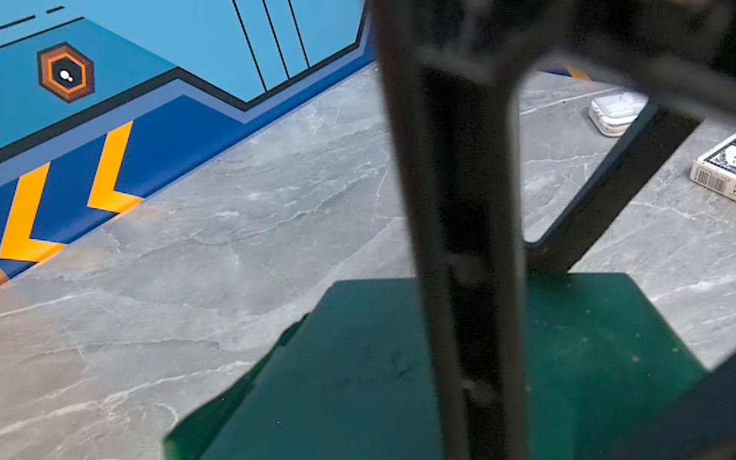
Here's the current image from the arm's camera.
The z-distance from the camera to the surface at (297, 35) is 711 mm.
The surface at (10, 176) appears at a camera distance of 537 mm.
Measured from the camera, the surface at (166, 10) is 599 mm away.
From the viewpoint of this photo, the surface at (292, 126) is 642 mm away.
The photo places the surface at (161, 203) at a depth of 564 mm.
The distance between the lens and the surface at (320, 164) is 558 mm.
